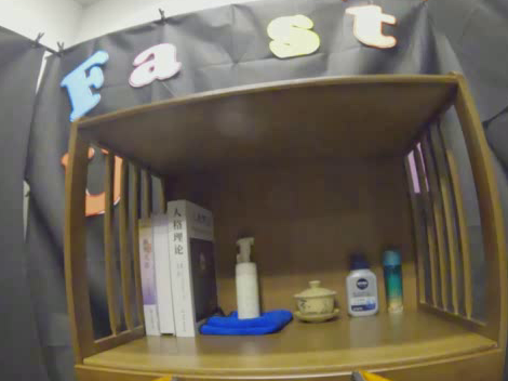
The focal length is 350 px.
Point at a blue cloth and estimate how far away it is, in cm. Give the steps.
Location: (224, 325)
Endpoints: (201, 327), (289, 320)
Size in pixels = √((289 - 201)² + (327 - 320)²) = 88 px
Physical size ≈ 15.6 cm
Distance from the camera = focal length · physical size / size in pixels = 350 · 15.6 / 88 = 62.0 cm
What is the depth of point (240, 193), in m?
0.745
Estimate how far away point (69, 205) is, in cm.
41.0
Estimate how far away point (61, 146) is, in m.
1.132
